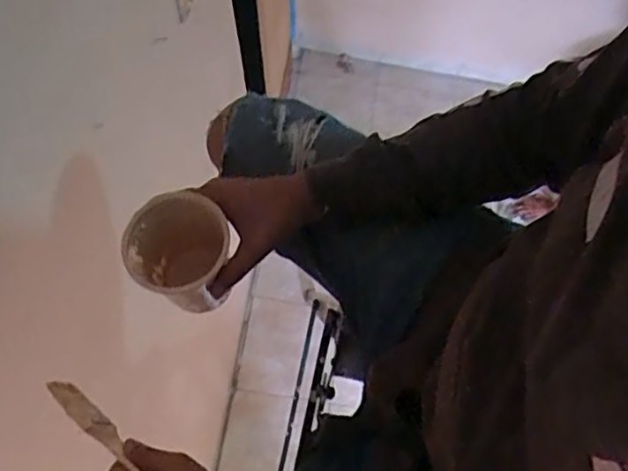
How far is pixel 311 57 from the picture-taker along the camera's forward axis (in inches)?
110.29

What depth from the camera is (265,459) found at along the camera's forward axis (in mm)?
2256

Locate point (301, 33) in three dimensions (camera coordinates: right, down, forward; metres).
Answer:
(-0.055, -0.861, 2.658)

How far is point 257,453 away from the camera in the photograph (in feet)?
7.46

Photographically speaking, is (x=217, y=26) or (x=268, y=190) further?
(x=217, y=26)

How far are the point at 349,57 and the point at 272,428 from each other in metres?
1.67

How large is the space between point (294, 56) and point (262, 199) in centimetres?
231.9

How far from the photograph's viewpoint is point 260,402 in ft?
7.83

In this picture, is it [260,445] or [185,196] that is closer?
[185,196]

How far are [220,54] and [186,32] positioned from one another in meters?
0.16

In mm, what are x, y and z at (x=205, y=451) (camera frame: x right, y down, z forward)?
(-361, 715, 2062)

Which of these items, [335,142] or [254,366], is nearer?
[335,142]

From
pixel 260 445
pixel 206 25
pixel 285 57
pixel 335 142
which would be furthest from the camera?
pixel 285 57

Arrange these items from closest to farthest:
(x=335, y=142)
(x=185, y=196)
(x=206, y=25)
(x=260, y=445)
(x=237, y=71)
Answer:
(x=185, y=196)
(x=335, y=142)
(x=206, y=25)
(x=237, y=71)
(x=260, y=445)

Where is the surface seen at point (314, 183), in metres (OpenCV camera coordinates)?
(0.000, -0.047, 0.559)

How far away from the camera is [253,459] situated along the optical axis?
7.368 ft

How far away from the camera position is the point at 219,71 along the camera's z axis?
1.42 metres

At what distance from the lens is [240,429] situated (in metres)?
2.31

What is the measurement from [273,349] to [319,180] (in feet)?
6.50

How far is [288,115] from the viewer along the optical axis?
0.65m

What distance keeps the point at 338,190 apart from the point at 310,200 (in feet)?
0.09

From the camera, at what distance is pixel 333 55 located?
2.85 meters

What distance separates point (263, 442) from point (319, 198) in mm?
1934
